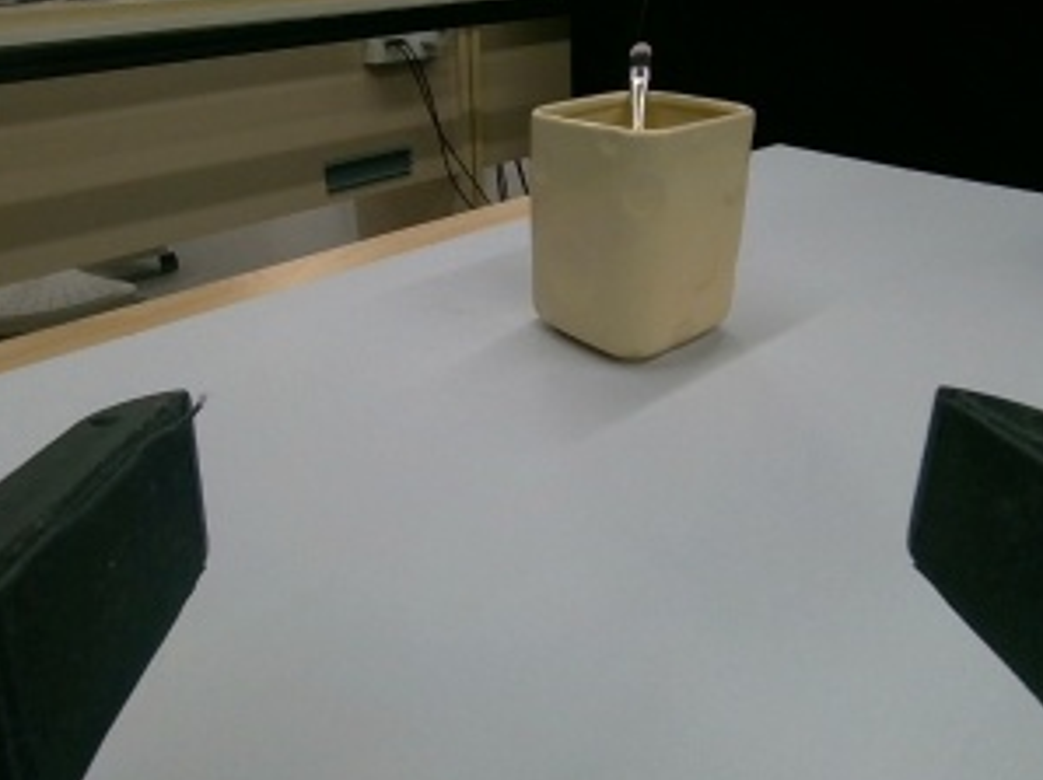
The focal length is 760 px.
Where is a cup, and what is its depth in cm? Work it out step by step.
Pixel: (635, 190)
Edge pixels: (644, 131), (644, 358)
Size in the image = 358 − 131 = 227 px
Actual size ≈ 10.4 cm
Depth = focal length × actual size / size in the image = 760 × 10.4 / 227 = 34.8 cm
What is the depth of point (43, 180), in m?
1.279
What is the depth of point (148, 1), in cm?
124.6
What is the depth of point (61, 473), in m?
0.071
